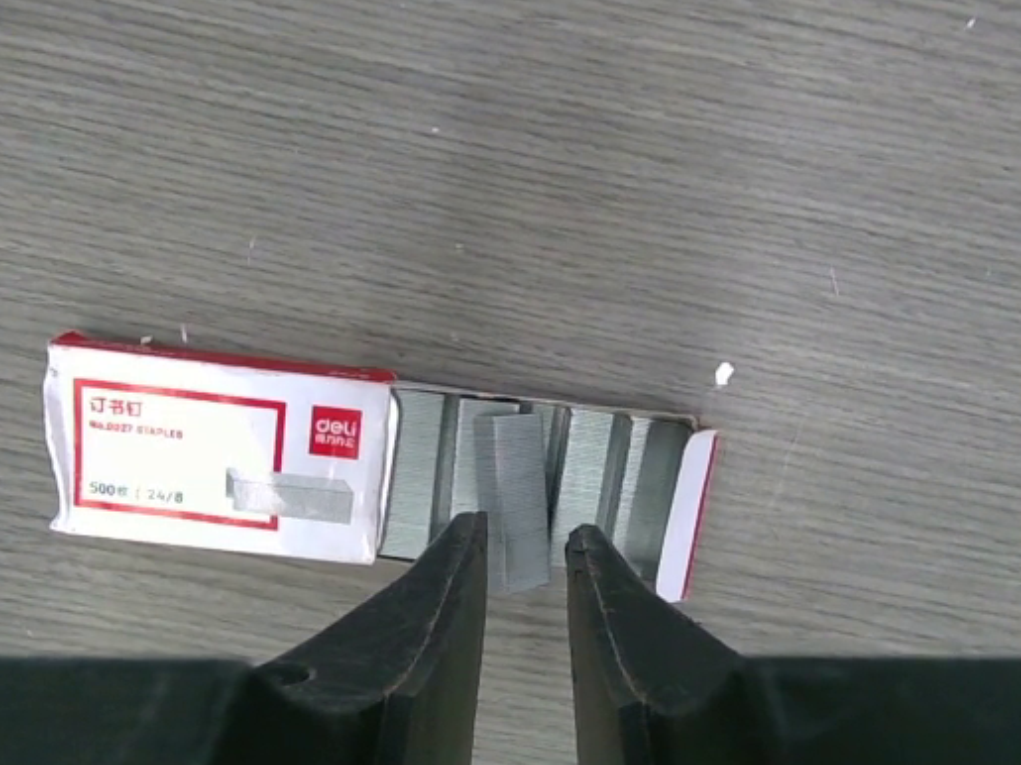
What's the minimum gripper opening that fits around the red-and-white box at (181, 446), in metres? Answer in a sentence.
The physical width of the red-and-white box at (181, 446) comes out to 0.039 meters.
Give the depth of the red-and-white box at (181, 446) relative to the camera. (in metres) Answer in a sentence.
From the look of it, the red-and-white box at (181, 446) is 0.156 meters from the camera.
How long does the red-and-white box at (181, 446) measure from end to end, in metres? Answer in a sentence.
The longest visible dimension of the red-and-white box at (181, 446) is 0.069 meters.
